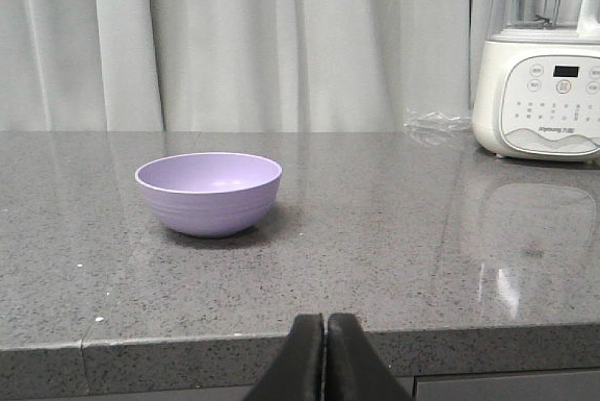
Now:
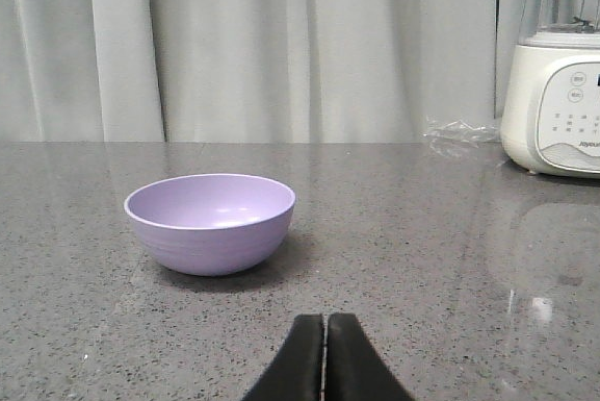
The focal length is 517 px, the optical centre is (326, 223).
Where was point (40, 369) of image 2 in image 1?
[70, 302]
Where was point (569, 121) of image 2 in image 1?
[529, 108]
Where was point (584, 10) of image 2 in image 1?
[547, 9]
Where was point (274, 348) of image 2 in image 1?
[262, 288]
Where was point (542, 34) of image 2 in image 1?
[507, 31]
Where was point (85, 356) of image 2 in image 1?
[107, 293]
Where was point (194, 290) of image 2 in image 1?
[195, 247]
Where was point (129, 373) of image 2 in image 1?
[144, 304]
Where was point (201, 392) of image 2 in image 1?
[203, 316]
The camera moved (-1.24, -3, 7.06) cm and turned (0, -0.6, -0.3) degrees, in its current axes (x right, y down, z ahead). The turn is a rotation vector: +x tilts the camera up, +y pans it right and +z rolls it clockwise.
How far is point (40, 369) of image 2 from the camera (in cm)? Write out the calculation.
In image 1: (70, 302)
Lens distortion: small
With the camera's turn undone = (70, 302) rotated by (0, 0.6, 0.3) degrees = (76, 300)
Parallax in y = 300 − 369 = -69 px
Pixels from centre = 300 − 223 = 77 px
Depth = (focal length × move down − pixels from centre × move ahead) / parallax = (517 × (-3) − 77 × 7.06) / (-69) = (-1551 − 543.62) / (-69) = -2094.62 / (-69) = 30.4 cm
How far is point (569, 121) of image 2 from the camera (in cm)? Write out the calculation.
In image 1: (529, 108)
Lens distortion: small
With the camera's turn undone = (529, 108) rotated by (0, 0.6, 0.3) degrees = (536, 109)
Parallax in x = 536 − 569 = -33 px
Pixels from centre = 536 − 326 = 210 px
Depth = (focal length × move right − pixels from centre × move ahead) / parallax = (517 × (-1.24) − 210 × 7.06) / (-33) = (-641.08 − 1482.6) / (-33) = -2123.68 / (-33) = 64.4 cm
